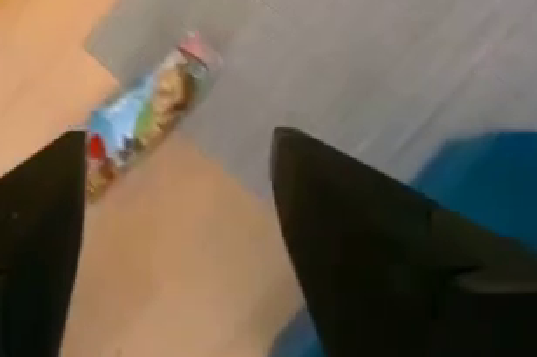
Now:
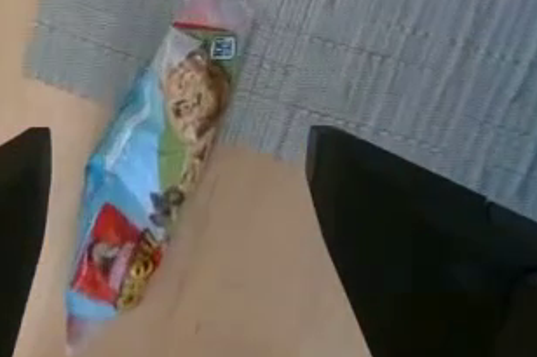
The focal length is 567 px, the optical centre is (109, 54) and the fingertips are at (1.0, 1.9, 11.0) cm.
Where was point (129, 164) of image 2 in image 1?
[119, 116]
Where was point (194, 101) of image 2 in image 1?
[170, 91]
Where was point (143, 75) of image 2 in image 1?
[150, 72]
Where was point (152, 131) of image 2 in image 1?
[140, 101]
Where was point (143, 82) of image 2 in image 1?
[148, 76]
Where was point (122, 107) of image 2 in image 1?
[130, 86]
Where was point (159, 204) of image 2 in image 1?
[126, 145]
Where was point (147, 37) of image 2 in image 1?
[160, 51]
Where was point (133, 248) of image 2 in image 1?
[102, 164]
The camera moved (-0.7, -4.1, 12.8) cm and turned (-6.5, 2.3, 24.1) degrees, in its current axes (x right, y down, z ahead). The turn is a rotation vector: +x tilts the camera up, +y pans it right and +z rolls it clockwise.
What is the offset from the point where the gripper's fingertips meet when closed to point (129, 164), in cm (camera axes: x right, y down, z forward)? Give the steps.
In image 1: (119, 116)
Lens distortion: small
Without the rotation = (119, 116) rotated by (6.5, -2.3, -24.1) degrees = (108, 49)
Disparity in y = 49 - 164 = -115 px
Pixels from centre = 49 - 54 = -5 px
Depth = (focal length × move down - pixels from centre × move ahead) / disparity = (567 × (-4.1) - (-5) × 12.8) / (-115) = (-2324.7 - (-64)) / (-115) = -2260.7 / (-115) = 19.7 cm
Right of the camera = (x - centre x) × depth / focal length = (129 - 109) × 19.7 / 567 = 0.7 cm
Down from the camera = (y - centre y) × depth / focal length = (164 - 54) × 19.7 / 567 = 3.8 cm
From the fingertips = (right, down, depth) - fingertips = (0.7, 3.8, 19.7) - (1.0, 1.9, 11.0) = (-0.3, 1.9, 8.7) cm
Would the fingertips close on that exact spot? no
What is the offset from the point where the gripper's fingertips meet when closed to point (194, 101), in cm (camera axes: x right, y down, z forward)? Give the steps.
In image 1: (170, 91)
Lens distortion: small
Without the rotation = (170, 91) rotated by (6.5, -2.3, -24.1) degrees = (144, 5)
Disparity in y = 5 - 101 = -96 px
Pixels from centre = 5 - 54 = -49 px
Depth = (focal length × move down - pixels from centre × move ahead) / disparity = (567 × (-4.1) - (-49) × 12.8) / (-96) = (-2324.7 - (-627.2)) / (-96) = -1697.5 / (-96) = 17.7 cm
Right of the camera = (x - centre x) × depth / focal length = (194 - 109) × 17.7 / 567 = 2.7 cm
Down from the camera = (y - centre y) × depth / focal length = (101 - 54) × 17.7 / 567 = 1.5 cm
From the fingertips = (right, down, depth) - fingertips = (2.7, 1.5, 17.7) - (1.0, 1.9, 11.0) = (1.7, -0.4, 6.7) cm
Would the fingertips close on that exact spot? no
